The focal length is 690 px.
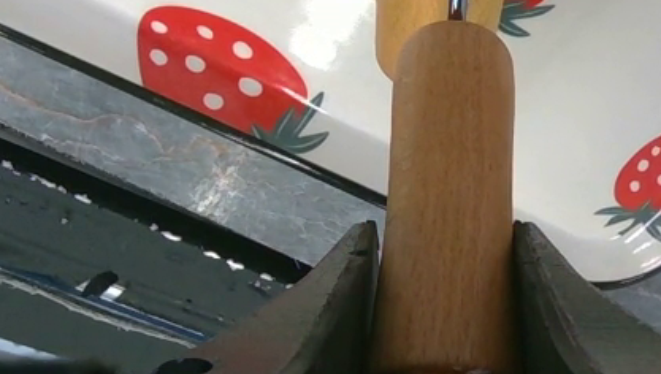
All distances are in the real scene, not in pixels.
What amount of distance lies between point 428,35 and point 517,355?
0.077m

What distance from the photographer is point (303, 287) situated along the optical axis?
0.107 meters

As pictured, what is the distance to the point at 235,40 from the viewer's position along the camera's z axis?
268 mm

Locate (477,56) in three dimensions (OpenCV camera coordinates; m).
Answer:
(0.034, -0.030, 0.151)

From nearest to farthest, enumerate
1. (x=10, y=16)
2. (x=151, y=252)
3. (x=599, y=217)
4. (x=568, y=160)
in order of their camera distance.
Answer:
(x=10, y=16) < (x=568, y=160) < (x=599, y=217) < (x=151, y=252)

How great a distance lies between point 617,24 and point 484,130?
142 millimetres

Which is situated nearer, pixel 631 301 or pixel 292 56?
pixel 292 56

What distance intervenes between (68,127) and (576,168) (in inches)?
8.53

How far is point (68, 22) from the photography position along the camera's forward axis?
10.55 inches

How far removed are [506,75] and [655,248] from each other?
0.671 ft

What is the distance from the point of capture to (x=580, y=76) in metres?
0.264

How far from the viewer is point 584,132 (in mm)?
281

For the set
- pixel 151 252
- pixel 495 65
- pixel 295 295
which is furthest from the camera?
pixel 151 252

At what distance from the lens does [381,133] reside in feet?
0.955

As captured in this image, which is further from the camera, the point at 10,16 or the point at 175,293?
the point at 175,293

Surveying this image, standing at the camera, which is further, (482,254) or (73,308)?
(73,308)

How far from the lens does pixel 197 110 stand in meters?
0.280

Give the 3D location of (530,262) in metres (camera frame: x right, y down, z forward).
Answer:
(0.034, 0.013, 0.114)

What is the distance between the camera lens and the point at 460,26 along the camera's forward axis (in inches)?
6.15

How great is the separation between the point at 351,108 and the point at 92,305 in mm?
178

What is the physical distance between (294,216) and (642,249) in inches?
6.66

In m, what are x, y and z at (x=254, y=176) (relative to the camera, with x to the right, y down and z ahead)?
(-0.032, -0.005, 0.314)

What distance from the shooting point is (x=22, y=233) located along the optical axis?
0.344 meters
